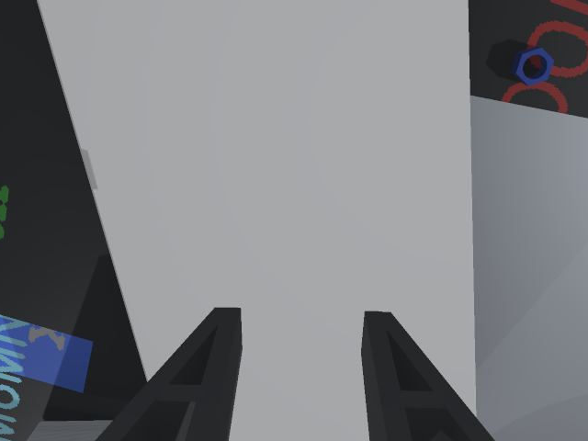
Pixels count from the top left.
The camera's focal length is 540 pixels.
### Report the depth value at the spot at (332, 394).
Its depth is about 15.5 cm.

### Which is closer to where the photo was taken from, the nut at (542, 71) or the spot at (46, 362)?
Should be the nut at (542, 71).

### I need to know which is nearer the camera, the spot at (496, 263) or the box at (281, 186).
The box at (281, 186).

